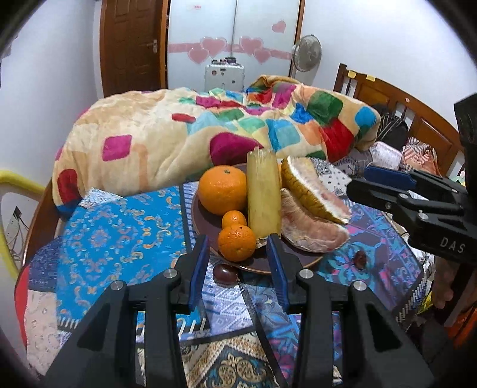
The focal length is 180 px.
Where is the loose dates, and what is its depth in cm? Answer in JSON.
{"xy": [225, 272], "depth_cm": 16.9}
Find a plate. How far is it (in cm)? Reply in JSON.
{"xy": [310, 263], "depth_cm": 17.1}
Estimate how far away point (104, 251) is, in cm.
17.9
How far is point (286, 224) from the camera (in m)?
0.203
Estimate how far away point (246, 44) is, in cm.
149.4
